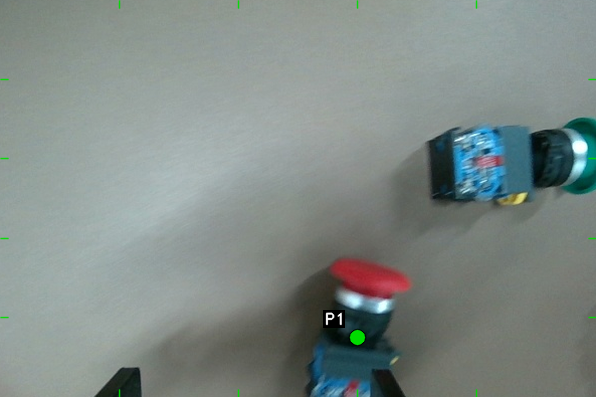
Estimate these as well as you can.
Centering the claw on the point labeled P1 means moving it 4.7 centimeters right and 0.9 centimeters up.
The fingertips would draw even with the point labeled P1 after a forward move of 2.3 centimeters.
